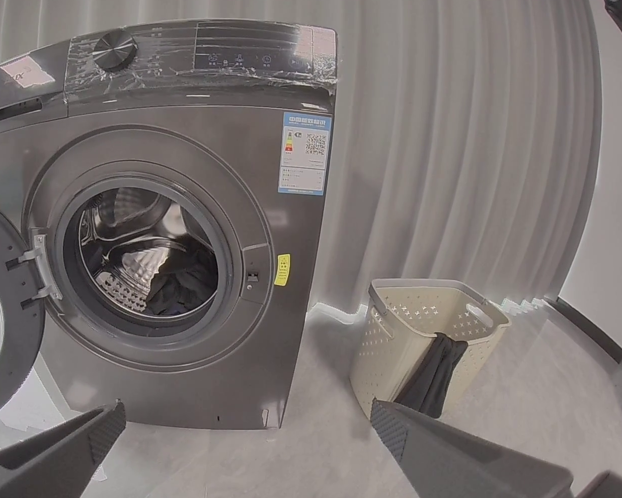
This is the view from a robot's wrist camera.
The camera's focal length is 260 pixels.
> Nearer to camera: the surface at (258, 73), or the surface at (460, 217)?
The surface at (258, 73).
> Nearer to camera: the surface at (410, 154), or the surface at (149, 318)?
The surface at (149, 318).
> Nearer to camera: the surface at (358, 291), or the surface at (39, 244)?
The surface at (39, 244).
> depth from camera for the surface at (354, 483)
Approximately 49.3 centimetres.
